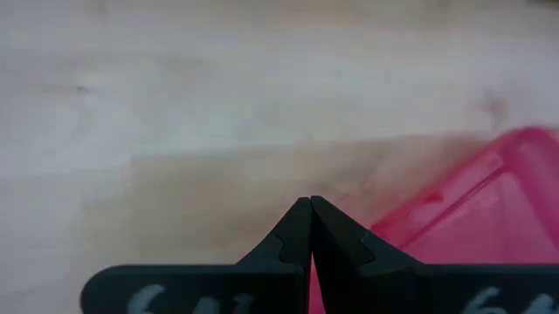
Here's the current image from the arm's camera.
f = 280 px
**is point 404,108 behind point 217,80 depth-wise
A. No B. Yes**
B

**Is the gap between the camera and point 251,166 smaller than 300 mm?
A. Yes B. No**
A

**Tell me if point 276,80 is beyond 70 mm from the camera.
A. No B. Yes**
B

**How far is point 85,185 from where the picture was taken?
A. 117 mm B. 189 mm**
A

**Compute the depth of point 17,267 in camera coordinates.
A. 171 mm B. 109 mm C. 268 mm**
B

**How far away does point 412,140 sit from the point where this was shot?
A. 165 mm B. 300 mm**
A

